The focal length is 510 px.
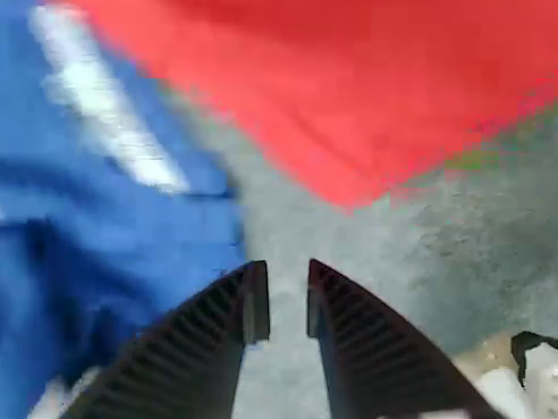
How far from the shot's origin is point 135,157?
212 mm

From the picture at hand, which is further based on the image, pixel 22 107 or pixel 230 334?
pixel 22 107

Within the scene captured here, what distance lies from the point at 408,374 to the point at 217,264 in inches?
5.50

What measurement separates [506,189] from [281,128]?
0.10 meters

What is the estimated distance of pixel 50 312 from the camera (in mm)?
197

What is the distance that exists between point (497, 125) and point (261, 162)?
0.10 m

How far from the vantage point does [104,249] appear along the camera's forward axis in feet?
0.73

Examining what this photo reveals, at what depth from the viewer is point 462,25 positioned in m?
0.19

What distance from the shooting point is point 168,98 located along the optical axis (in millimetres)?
207

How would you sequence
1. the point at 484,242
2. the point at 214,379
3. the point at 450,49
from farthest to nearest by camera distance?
the point at 484,242 → the point at 450,49 → the point at 214,379

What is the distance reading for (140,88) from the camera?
206 mm

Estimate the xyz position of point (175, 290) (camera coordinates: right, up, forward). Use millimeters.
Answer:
(-46, -36, 230)

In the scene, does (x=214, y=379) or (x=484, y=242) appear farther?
(x=484, y=242)

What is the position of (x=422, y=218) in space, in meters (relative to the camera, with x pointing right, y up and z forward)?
(0.060, -0.004, 0.213)

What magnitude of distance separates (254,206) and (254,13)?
0.08 metres

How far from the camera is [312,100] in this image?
0.664 feet

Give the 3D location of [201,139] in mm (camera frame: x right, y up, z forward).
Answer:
(-32, 29, 212)

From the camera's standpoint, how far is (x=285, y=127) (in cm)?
20.7

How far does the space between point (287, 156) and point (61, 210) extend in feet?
0.31

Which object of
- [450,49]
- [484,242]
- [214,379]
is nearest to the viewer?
[214,379]

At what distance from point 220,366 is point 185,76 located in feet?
0.45

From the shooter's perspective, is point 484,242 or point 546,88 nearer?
point 546,88

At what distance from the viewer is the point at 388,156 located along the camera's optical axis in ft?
0.68
